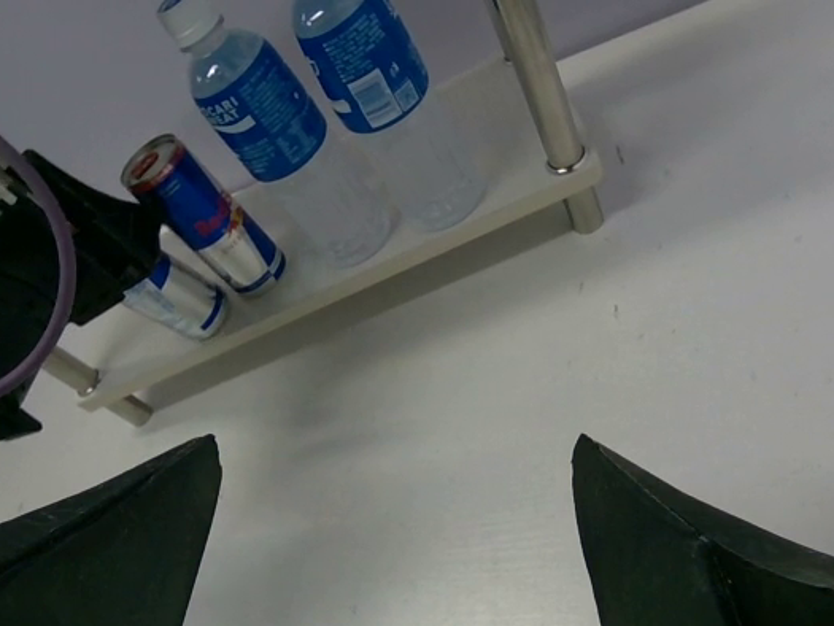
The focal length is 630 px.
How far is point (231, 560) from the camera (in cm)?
47.8
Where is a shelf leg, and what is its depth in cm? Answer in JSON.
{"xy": [127, 412], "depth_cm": 60.2}
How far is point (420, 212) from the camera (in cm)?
46.4
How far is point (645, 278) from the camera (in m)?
0.442
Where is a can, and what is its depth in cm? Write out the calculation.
Location: (164, 175)
Edge pixels: (139, 149), (269, 288)
Span in pixels = √((269 − 139)² + (288 − 149)²) = 190 px
Real span ≈ 13.9 cm
Distance = focal length × real span / span in pixels = 630 × 13.9 / 190 = 46.1 cm
